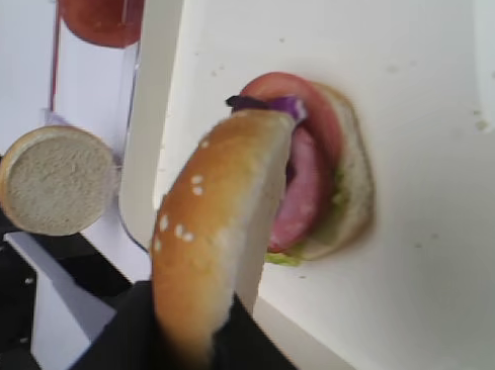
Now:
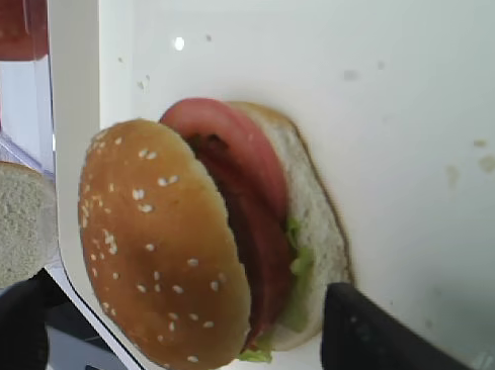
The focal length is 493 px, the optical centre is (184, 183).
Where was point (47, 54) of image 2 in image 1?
[136, 42]
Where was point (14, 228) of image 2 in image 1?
[77, 185]
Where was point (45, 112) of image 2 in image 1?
[126, 89]
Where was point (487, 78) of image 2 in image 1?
[481, 73]
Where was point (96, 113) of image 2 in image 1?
[165, 95]
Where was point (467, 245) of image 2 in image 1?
[459, 179]
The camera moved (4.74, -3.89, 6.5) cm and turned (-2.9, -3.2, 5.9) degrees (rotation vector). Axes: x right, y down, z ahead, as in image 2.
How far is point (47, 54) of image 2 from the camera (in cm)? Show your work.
Match in image 1: (136, 42)
Lens distortion: small
Corrected for the turn = (136, 42) rotated by (2.9, 3.2, -5.9) degrees = (147, 20)
Shift in x = 147 - 47 = 100 px
Pixels from centre = 147 - 184 = -37 px
Depth = (focal length × move right - pixels from centre × move ahead) / shift = (493 × 4.74 - (-37) × 6.5) / 100 = (2336.82 - (-240.5)) / 100 = 2577.32 / 100 = 25.8 cm
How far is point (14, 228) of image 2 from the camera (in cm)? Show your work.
Match in image 1: (77, 185)
Lens distortion: small
Corrected for the turn = (77, 185) rotated by (2.9, 3.2, -5.9) degrees = (105, 170)
Shift in x = 105 - 14 = 91 px
Pixels from centre = 105 - 184 = -79 px
Depth = (focal length × move right - pixels from centre × move ahead) / shift = (493 × 4.74 - (-79) × 6.5) / 91 = (2336.82 - (-513.5)) / 91 = 2850.32 / 91 = 31.3 cm
